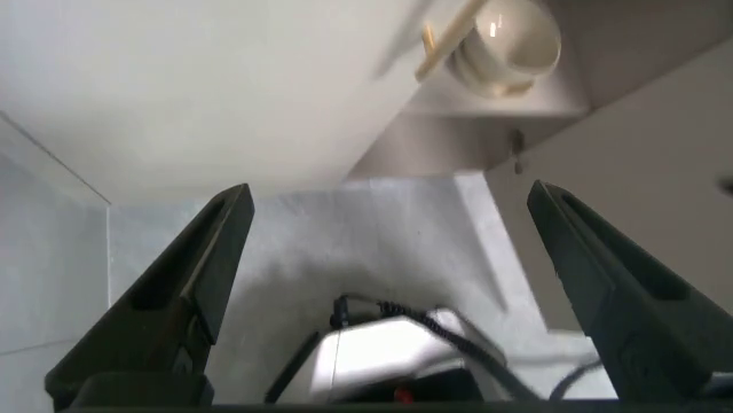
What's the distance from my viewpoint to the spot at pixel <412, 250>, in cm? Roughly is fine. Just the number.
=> 91
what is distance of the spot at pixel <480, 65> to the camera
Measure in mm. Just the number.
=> 522
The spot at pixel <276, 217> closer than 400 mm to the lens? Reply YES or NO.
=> NO
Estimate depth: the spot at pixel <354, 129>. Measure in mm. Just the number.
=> 489
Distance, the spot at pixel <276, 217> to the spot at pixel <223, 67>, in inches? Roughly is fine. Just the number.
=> 21
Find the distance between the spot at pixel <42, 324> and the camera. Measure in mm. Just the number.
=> 463
